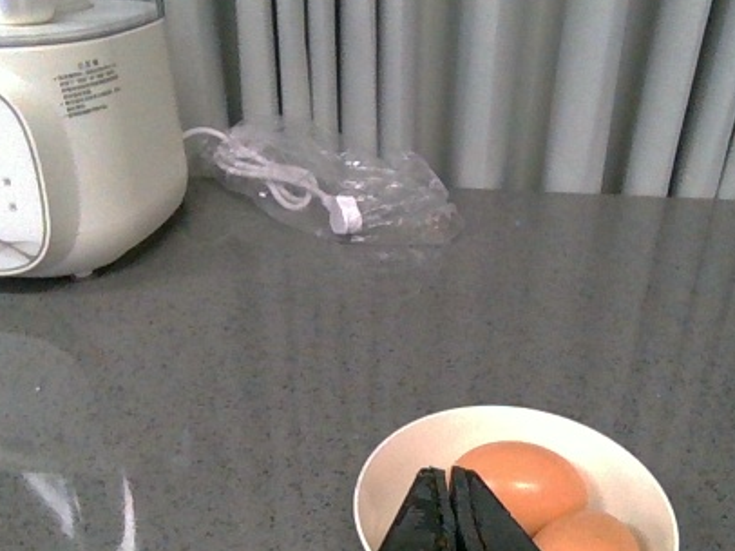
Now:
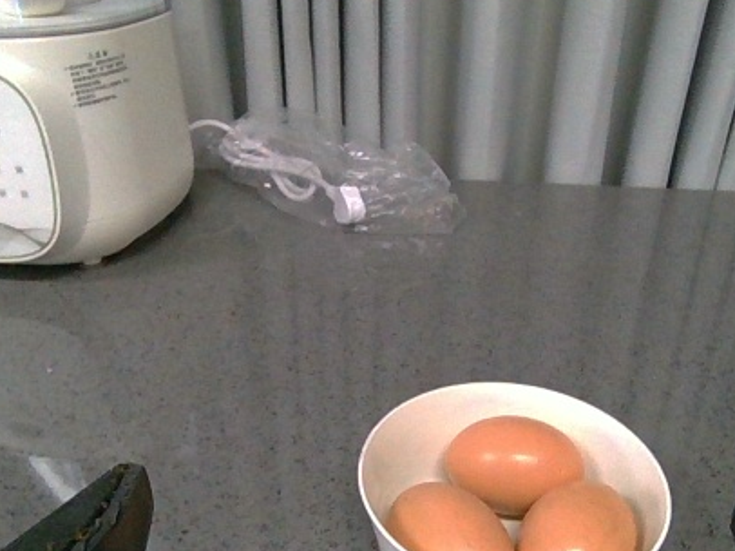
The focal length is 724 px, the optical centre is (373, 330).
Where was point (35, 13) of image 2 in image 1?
[23, 22]
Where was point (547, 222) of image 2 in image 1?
[547, 231]
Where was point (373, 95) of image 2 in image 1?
[370, 102]
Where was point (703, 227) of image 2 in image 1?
[704, 237]
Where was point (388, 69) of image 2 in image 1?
[385, 76]
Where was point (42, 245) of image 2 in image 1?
[31, 258]
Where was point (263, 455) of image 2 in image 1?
[256, 479]
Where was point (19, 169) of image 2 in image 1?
[7, 181]
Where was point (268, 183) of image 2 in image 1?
[263, 193]
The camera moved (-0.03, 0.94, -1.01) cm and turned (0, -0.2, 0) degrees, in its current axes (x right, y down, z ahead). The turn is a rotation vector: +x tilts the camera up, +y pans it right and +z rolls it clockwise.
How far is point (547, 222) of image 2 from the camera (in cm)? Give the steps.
Same point in image 1: (547, 231)
Lens distortion: small
Without the rotation = (547, 231) rotated by (0, 0.2, 0) degrees = (550, 231)
Shift in y = 231 - 222 = 9 px, too small to triangulate
Depth: about 62.8 cm
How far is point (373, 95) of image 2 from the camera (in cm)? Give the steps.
Same point in image 1: (370, 102)
Lens distortion: small
Without the rotation = (370, 102) rotated by (0, 0.2, 0) degrees = (373, 102)
Shift in y = 102 - 95 = 7 px, too small to triangulate
Depth: about 68.0 cm
